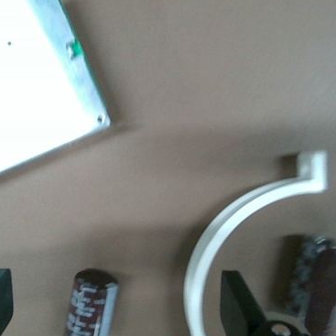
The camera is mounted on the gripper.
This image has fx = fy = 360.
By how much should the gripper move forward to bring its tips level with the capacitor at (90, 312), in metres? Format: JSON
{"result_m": 0.060}

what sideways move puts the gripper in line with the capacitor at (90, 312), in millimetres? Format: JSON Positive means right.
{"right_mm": -21}

